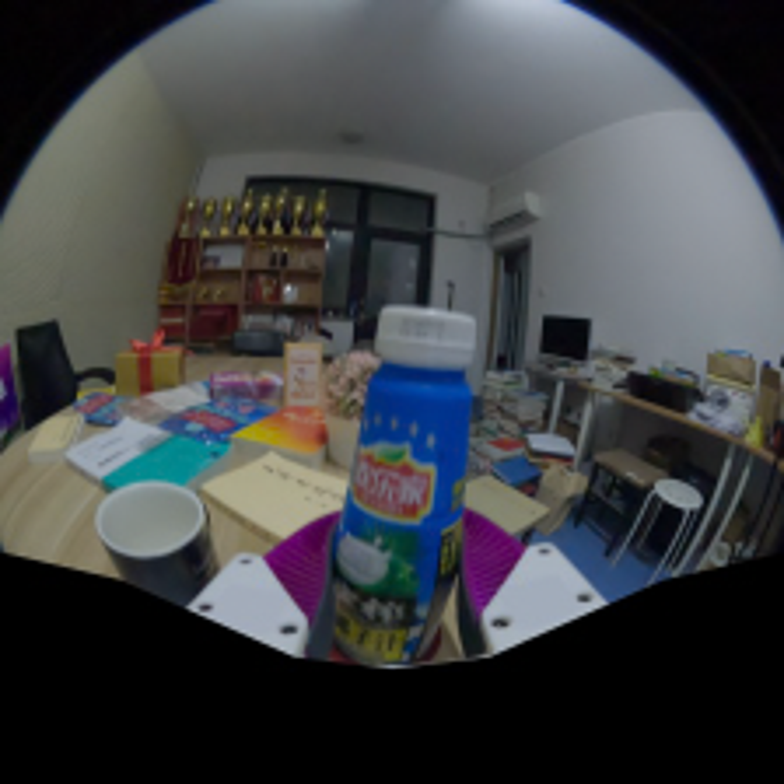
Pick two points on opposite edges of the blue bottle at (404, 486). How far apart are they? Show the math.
Actual size ≈ 4.0 cm
Edge pixels: (352, 482), (464, 491)
Size in the image = √((464 - 352)² + (491 - 482)²) = 112 px
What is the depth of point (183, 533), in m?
0.155
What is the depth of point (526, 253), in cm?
307.7
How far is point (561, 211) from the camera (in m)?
2.234
